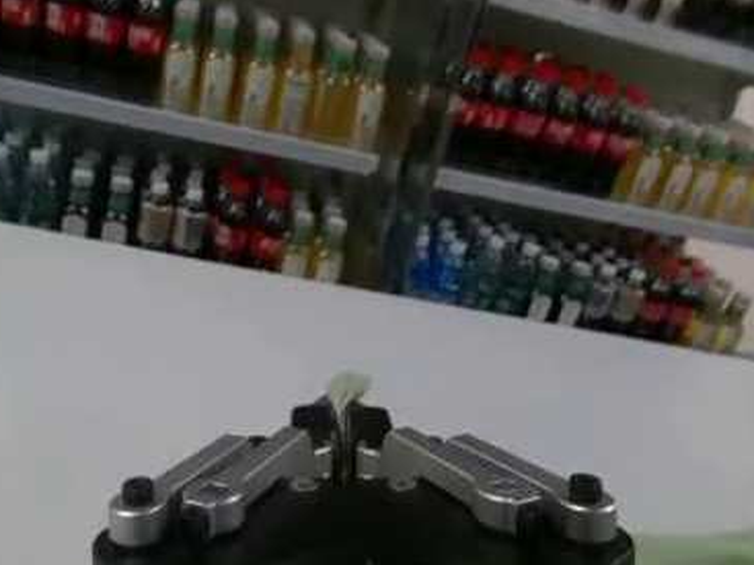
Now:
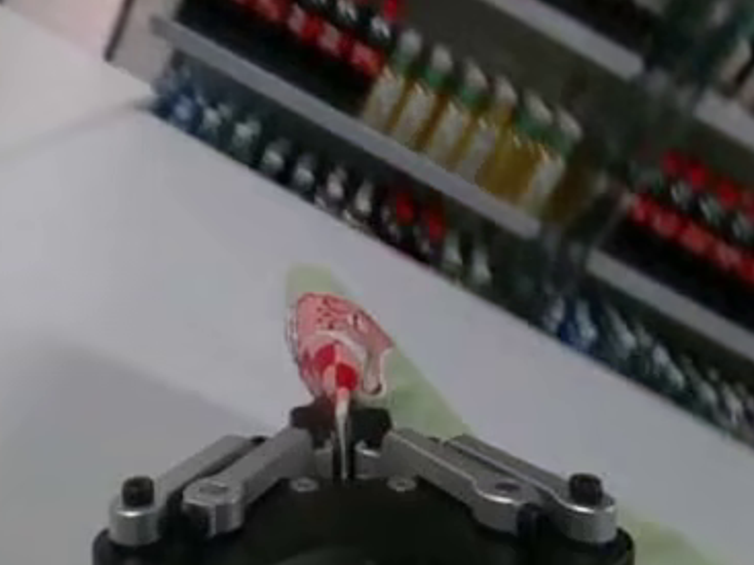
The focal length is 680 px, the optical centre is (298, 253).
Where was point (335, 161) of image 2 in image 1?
[156, 155]
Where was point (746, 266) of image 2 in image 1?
[580, 136]
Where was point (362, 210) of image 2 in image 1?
[195, 201]
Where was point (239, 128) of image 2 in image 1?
[34, 155]
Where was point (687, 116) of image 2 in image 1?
[483, 6]
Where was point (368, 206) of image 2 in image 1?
[200, 194]
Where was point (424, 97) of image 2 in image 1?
[220, 63]
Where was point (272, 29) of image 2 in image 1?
[30, 35]
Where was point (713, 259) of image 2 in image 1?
[549, 139]
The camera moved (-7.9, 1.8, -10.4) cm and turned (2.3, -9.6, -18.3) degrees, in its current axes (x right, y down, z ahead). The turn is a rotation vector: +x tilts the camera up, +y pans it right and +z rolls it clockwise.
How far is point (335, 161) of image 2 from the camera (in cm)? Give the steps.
In image 1: (156, 155)
Lens distortion: small
Corrected for the turn = (156, 155) rotated by (-2.3, 9.6, 18.3) degrees = (303, 163)
Shift in x = 303 - 335 = -32 px
Pixels from centre = 303 - 298 = 5 px
Depth = (focal length * move right - pixels from centre * move ahead) / shift = (680 * (-7.9) - 5 * (-10.4)) / (-32) = (-5372 - (-52)) / (-32) = -5320 / (-32) = 166.2 cm
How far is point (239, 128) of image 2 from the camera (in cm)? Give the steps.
In image 1: (34, 155)
Lens distortion: small
Corrected for the turn = (34, 155) rotated by (-2.3, 9.6, 18.3) degrees = (195, 130)
Shift in x = 195 - 239 = -44 px
Pixels from centre = 195 - 298 = -103 px
Depth = (focal length * move right - pixels from centre * move ahead) / shift = (680 * (-7.9) - (-103) * (-10.4)) / (-44) = (-5372 - 1071.2) / (-44) = -6443.2 / (-44) = 146.4 cm
